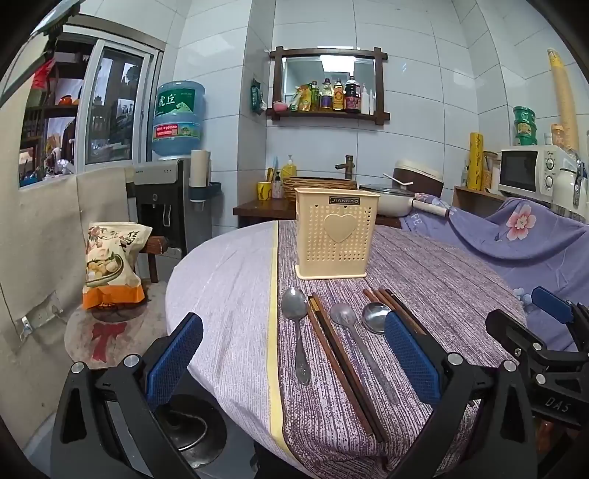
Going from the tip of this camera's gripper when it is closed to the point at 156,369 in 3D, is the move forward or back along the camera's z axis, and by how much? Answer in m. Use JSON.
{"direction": "back", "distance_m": 0.069}

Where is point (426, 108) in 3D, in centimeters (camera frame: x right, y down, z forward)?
(85.3, -89.6, 106.9)

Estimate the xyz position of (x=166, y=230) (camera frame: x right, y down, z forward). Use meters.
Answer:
(-0.621, -0.084, 0.968)

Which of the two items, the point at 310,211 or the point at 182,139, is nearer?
the point at 310,211

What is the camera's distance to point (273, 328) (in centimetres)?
27.2

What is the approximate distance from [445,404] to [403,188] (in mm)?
1118

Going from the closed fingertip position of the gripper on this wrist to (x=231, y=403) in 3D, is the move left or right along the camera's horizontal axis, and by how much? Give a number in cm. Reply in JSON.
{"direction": "left", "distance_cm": 5.7}

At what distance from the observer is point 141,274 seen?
3.476 feet

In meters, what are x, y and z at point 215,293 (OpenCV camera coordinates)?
(-0.127, 0.073, 0.342)

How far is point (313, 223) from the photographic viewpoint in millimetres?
366

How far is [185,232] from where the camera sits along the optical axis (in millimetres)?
972

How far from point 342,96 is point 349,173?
0.488 meters

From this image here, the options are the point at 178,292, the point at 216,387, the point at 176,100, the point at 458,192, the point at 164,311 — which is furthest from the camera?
the point at 458,192

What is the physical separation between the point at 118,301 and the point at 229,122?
0.976 metres

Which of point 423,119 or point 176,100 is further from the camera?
point 423,119

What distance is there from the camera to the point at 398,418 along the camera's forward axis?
14.1 centimetres

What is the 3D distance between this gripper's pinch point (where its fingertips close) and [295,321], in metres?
0.168

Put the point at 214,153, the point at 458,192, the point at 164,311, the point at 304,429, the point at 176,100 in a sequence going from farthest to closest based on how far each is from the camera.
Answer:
the point at 458,192 → the point at 214,153 → the point at 176,100 → the point at 164,311 → the point at 304,429

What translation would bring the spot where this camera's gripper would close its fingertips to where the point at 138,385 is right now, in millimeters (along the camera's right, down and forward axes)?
(-52, 11, -79)

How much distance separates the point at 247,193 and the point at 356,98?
2.780 feet

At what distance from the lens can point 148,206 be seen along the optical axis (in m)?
0.943

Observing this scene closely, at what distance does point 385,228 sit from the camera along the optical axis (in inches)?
30.04

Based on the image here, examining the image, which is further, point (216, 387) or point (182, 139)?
point (182, 139)

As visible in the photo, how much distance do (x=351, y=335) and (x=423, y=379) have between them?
8.17 inches

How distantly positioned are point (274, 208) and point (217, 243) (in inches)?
21.71

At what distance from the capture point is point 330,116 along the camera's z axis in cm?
121.4

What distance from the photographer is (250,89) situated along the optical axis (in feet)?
3.330
